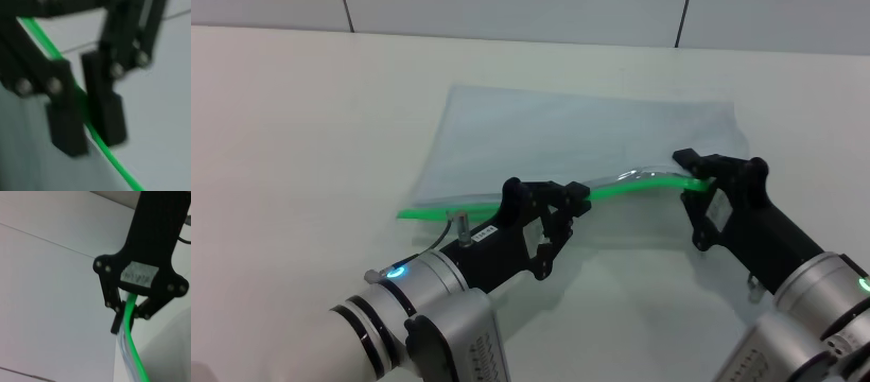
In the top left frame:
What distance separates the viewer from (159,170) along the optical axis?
0.507 m

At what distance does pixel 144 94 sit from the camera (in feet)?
1.773

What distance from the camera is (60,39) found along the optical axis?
1.923 feet

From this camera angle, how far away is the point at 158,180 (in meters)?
0.503
